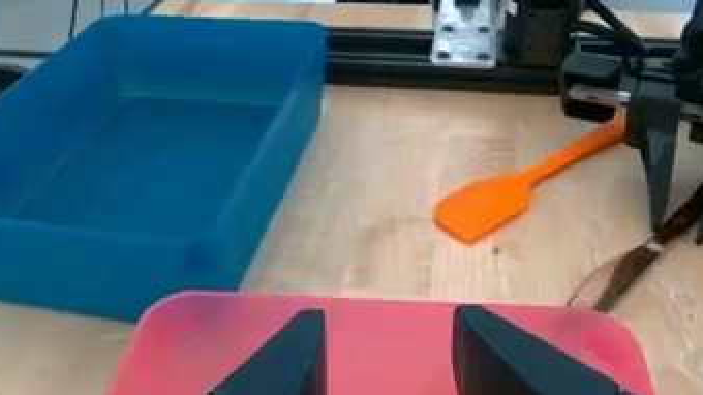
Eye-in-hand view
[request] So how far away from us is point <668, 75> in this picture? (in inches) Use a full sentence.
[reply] The distance from the camera to point <668, 75> comes out to 16.2 inches.
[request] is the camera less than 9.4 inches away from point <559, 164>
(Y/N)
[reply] N
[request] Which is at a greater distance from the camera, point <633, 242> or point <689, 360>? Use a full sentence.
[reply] Of the two, point <633, 242> and point <689, 360>, the farther is point <633, 242>.
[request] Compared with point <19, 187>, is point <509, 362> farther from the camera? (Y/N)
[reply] N
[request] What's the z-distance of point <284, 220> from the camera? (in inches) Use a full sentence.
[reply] Seen from the camera, point <284, 220> lies at a depth of 16.4 inches.
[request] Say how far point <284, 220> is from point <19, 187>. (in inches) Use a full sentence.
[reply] A straight line from point <284, 220> to point <19, 187> would be 7.1 inches long.
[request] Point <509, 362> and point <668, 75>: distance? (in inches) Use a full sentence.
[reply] Measured point to point, point <509, 362> and point <668, 75> are 15.1 inches apart.
